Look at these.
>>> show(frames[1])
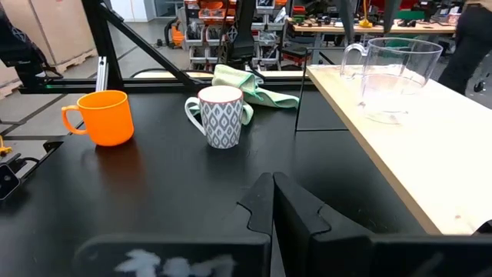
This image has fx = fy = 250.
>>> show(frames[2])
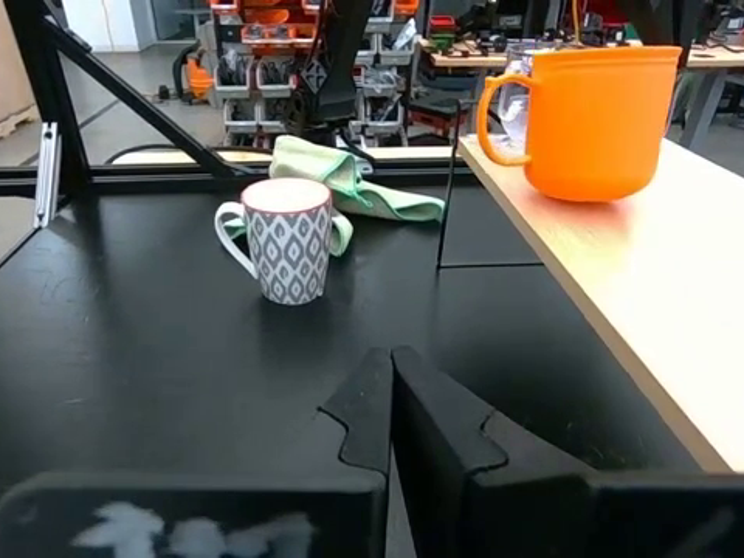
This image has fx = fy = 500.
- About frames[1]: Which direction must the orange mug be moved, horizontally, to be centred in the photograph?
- right
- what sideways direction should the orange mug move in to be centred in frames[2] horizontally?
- left
